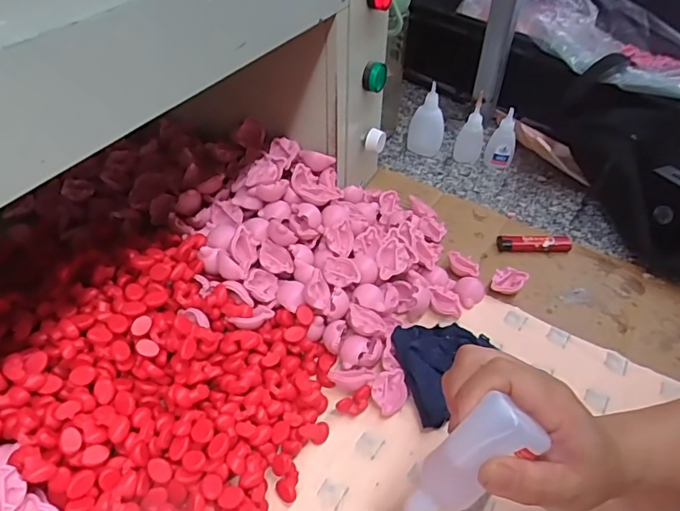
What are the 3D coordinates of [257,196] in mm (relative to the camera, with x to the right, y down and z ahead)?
(-75, -53, 468)

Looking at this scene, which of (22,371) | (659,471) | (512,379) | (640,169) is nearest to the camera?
(512,379)

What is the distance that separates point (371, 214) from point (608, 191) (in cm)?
25.6

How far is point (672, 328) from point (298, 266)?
345 millimetres

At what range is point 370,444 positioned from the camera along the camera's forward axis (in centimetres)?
38.5

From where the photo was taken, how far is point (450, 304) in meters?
0.472

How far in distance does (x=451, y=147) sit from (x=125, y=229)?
0.420 m

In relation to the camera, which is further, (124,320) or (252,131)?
(252,131)

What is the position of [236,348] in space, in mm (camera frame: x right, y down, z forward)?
(-79, 71, 395)

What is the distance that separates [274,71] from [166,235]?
0.177 meters

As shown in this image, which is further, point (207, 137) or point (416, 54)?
point (416, 54)

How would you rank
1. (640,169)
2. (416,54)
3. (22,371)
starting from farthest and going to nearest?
(416,54), (640,169), (22,371)

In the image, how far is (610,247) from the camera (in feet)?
1.809

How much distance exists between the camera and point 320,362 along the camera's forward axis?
41.9 centimetres

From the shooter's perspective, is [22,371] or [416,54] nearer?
[22,371]

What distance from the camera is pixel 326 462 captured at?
1.224 feet

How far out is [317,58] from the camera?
450 millimetres

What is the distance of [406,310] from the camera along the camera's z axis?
1.530ft

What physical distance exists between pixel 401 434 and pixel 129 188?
36.1 cm

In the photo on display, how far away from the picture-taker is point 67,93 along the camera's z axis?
0.230 metres

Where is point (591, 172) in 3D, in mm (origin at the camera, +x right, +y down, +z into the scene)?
(279, -92, 573)

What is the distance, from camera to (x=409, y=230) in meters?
0.514

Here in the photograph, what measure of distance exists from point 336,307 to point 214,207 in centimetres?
15.1
